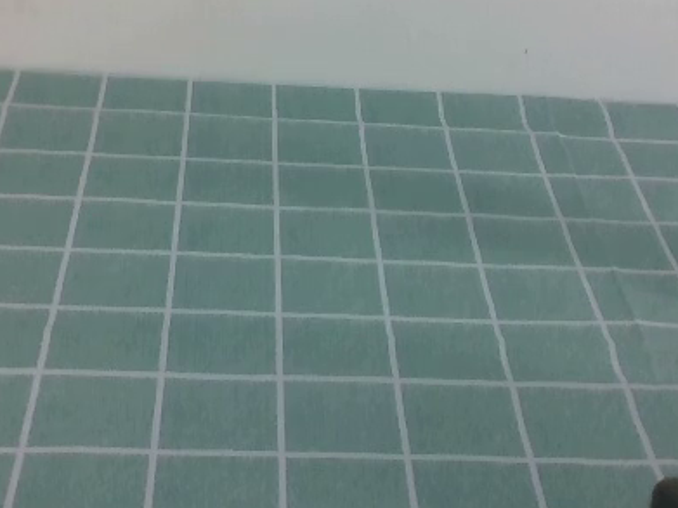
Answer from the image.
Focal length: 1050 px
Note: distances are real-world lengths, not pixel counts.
Tell me how far it is between the spot at pixel (554, 243) and the spot at pixel (418, 155).
4.0 inches or so.
Report the depth value at the spot at pixel (418, 155).
Close to 23.8 inches.
Depth reading at the spot at pixel (285, 42)?
Looks like 25.3 inches.
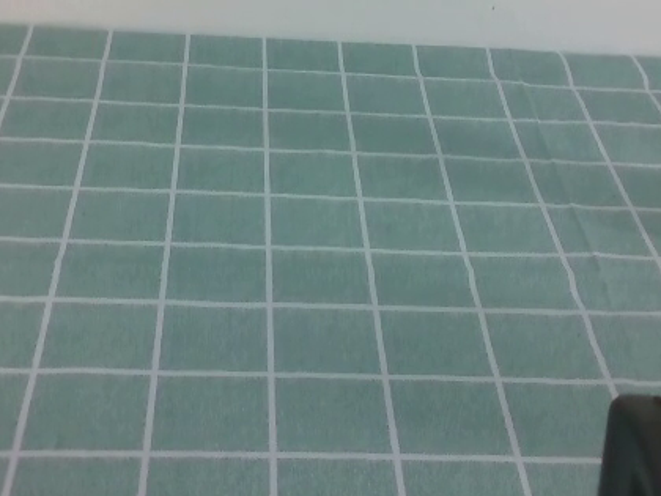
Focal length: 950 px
Tell me how far it is between the spot at pixel (74, 471) and the spot at pixel (557, 85).
16.2 inches or so.
Report the depth value at the spot at pixel (74, 487).
Close to 14.3 inches.
Depth reading at the spot at pixel (21, 181)?
Looks like 19.8 inches.
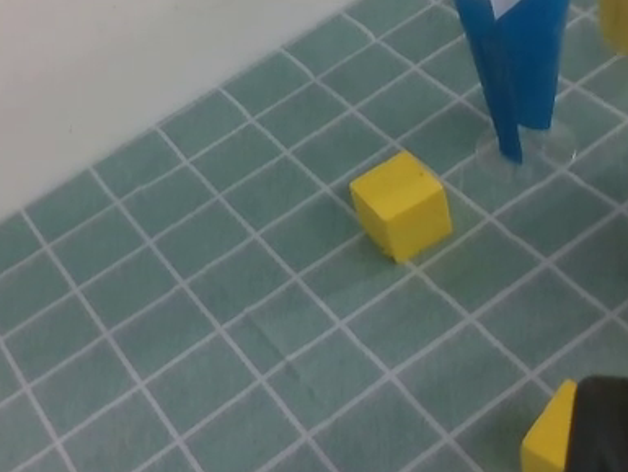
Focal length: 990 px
Tell me how far it is between the spot at pixel (441, 62) and the spot at pixel (222, 454).
11.6 inches or so.
Report the depth value at the spot at pixel (222, 454).
Close to 19.0 inches.
Depth reading at the spot at pixel (36, 165)?
Looks like 24.7 inches.
